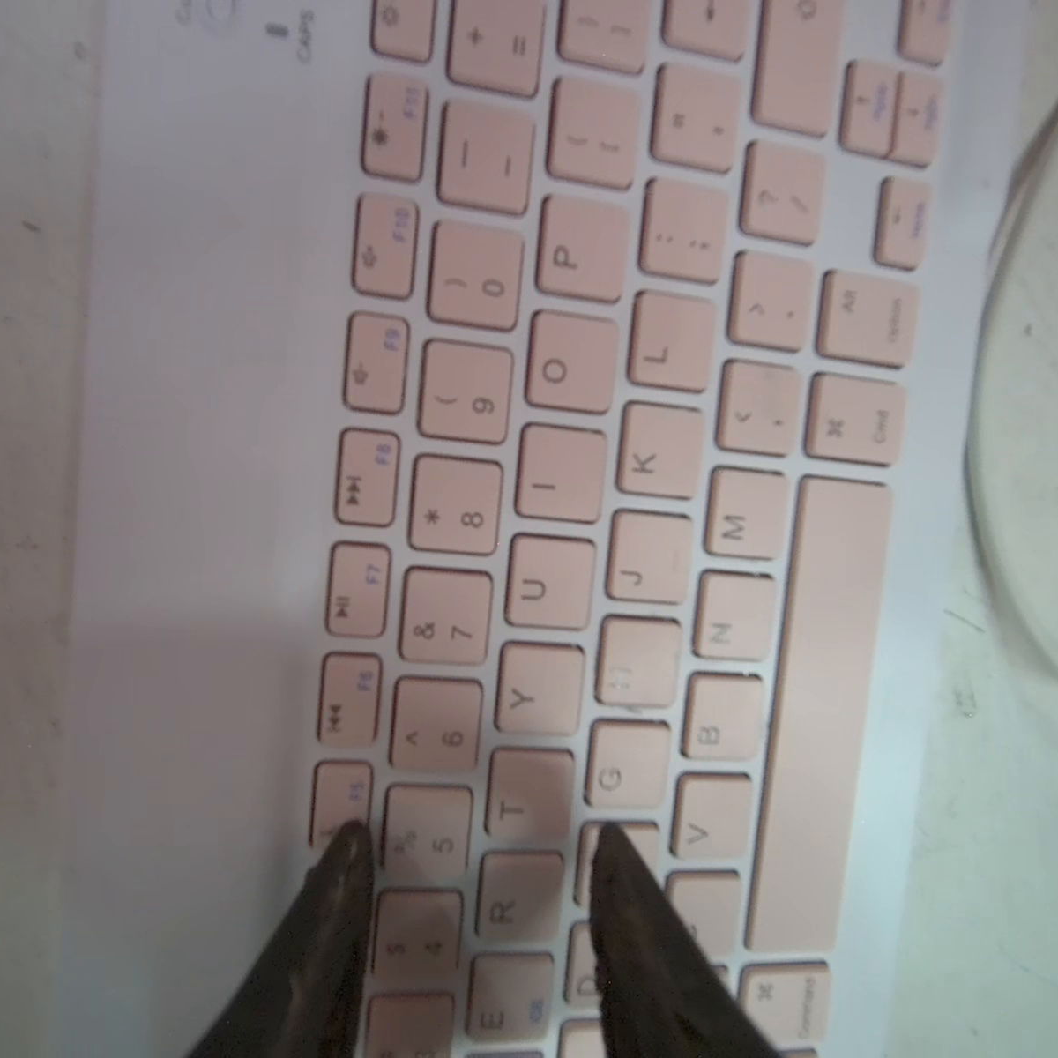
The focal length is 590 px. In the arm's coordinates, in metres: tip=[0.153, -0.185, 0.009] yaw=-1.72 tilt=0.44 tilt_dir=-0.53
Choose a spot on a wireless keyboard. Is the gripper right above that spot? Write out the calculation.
Wireless keyboard: pixel (194, 458)
Going straight down, the gripper lands at: (476, 854)
Error right in the picture ≈ -0.041 m
Error up in the picture ≈ 0.061 m
Picture right, in the arm's axes = (cos(yaw), sin(yaw)) = (cos(-1.72), sin(-1.72)) = (-0.149, -0.989)
Picture up, in the arm's axes = (-sin(yaw), cos(yaw)) = (0.989, -0.149)
Move = error right × picture right + error up × picture up = -0.041 × (-0.149, -0.989) + 0.061 × (0.989, -0.149) = (0.066, 0.031) m
New position = tip + move = (0.153, -0.185) + (0.066, 0.031) = (0.219, -0.154) m
Length of the move = √(0.066² + 0.031²) = 0.073 m
Lined up (within 0.02 m)? 0.073 ≥ 0.02, so no
